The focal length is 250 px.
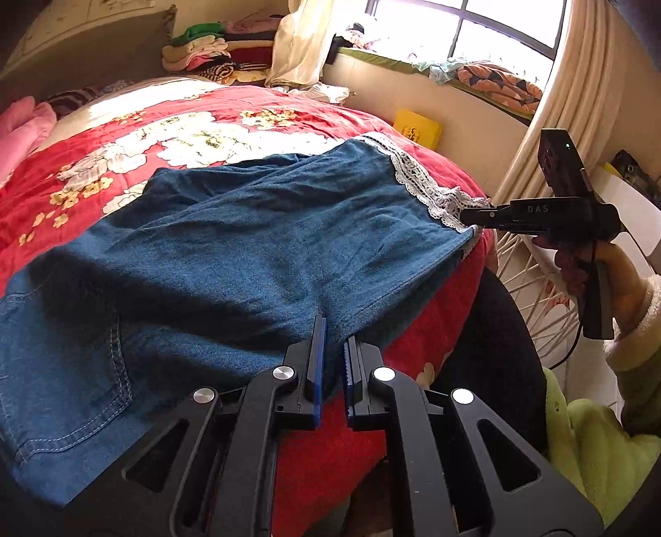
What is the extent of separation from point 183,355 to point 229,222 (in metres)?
0.086

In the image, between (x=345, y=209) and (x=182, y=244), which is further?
(x=345, y=209)

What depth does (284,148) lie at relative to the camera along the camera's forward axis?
0.294 metres

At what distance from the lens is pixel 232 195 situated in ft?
0.544

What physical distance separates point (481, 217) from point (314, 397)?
0.246 metres

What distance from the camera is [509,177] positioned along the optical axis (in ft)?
3.492

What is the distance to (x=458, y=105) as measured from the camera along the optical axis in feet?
3.805

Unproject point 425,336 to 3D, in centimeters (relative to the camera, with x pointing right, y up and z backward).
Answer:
(7.5, -5.7, -18.3)

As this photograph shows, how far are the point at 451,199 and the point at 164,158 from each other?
0.341 metres

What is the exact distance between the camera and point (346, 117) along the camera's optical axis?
16.61 inches

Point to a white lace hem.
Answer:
(417,182)

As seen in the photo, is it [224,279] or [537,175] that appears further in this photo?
[537,175]

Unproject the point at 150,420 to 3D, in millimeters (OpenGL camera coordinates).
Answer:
(-80, -70, -75)

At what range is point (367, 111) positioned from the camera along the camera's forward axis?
1552mm

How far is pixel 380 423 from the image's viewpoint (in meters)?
0.064

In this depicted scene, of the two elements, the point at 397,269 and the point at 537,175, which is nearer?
the point at 397,269

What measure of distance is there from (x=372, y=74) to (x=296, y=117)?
1.496 meters

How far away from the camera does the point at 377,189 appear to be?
232mm

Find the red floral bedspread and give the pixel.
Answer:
(124, 136)
